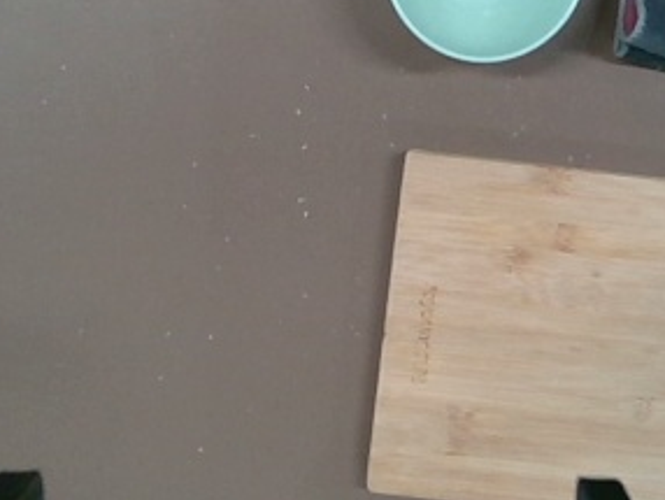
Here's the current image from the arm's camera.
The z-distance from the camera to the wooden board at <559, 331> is 60.2 cm.
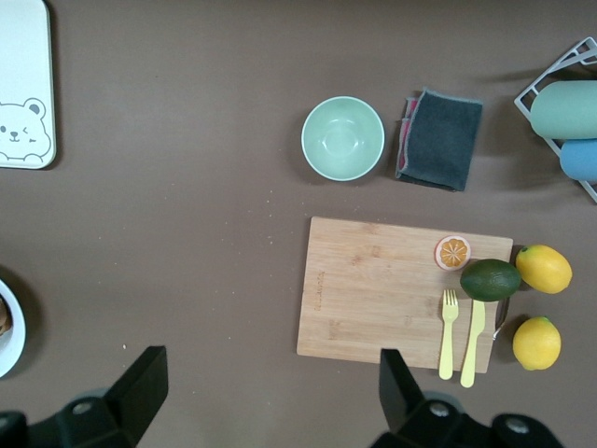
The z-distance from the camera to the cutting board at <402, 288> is 59.6 cm.
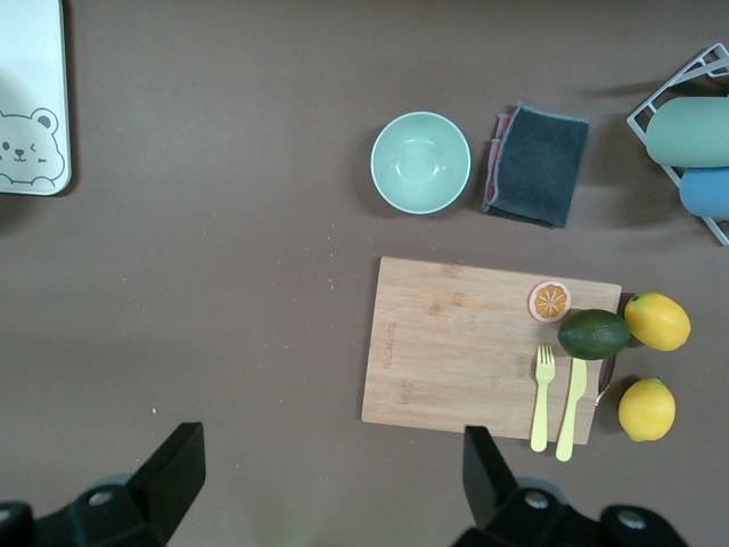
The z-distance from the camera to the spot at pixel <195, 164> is 58.5 cm.
